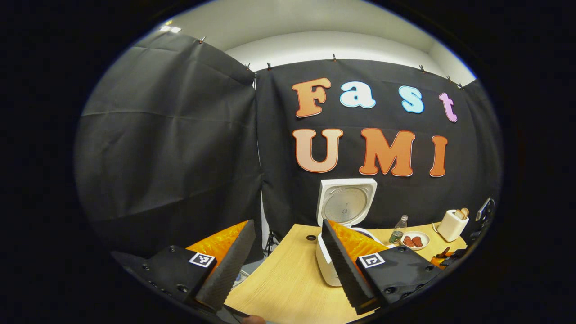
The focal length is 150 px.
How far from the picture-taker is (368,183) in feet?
1.56

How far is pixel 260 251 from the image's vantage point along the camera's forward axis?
1.08 meters

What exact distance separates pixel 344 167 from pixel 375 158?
8.04 inches

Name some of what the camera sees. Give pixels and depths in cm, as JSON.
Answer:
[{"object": "cooker", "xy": [326, 265], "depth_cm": 35.0}]

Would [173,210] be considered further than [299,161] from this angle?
No

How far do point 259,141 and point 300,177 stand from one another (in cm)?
41.6

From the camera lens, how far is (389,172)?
71.0cm

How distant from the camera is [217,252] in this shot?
0.256 ft

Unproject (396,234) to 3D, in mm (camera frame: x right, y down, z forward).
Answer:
(487, 359, 429)

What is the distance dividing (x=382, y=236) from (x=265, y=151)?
1.00 m

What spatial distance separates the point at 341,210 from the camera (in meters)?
0.52

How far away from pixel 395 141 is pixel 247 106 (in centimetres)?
101.0

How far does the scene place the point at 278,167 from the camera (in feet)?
3.37

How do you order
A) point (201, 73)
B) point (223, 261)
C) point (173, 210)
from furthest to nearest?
point (201, 73), point (173, 210), point (223, 261)

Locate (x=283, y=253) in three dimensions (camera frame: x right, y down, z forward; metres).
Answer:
(-0.019, 0.486, 0.568)

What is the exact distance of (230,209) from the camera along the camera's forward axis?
0.78m

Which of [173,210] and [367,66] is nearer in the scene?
[173,210]

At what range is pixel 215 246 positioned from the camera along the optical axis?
0.09 meters
